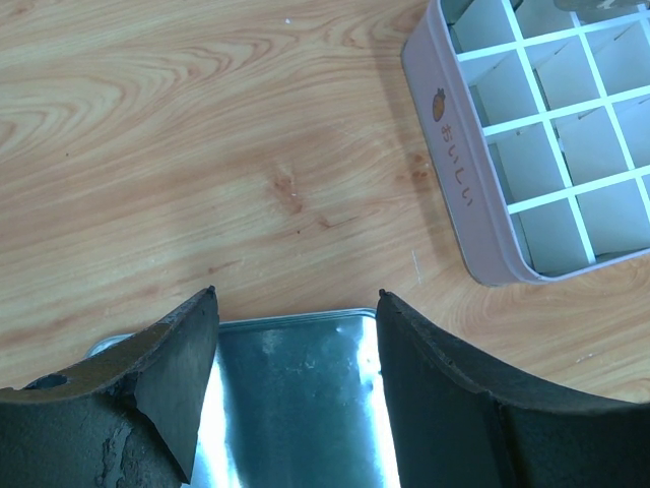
[INFO] the point at x=478, y=204 observed depth (m): 0.26
[INFO] camera depth of the point at x=304, y=59 (m): 0.29
[INFO] camera range to the point at x=407, y=254 (m): 0.29
[INFO] lens-to-point at x=218, y=88 distance (m): 0.28
[INFO] 3D distance between the point at x=352, y=283 and the point at x=591, y=358 (m): 0.17
[INFO] the point at x=223, y=175 camera depth (m): 0.27
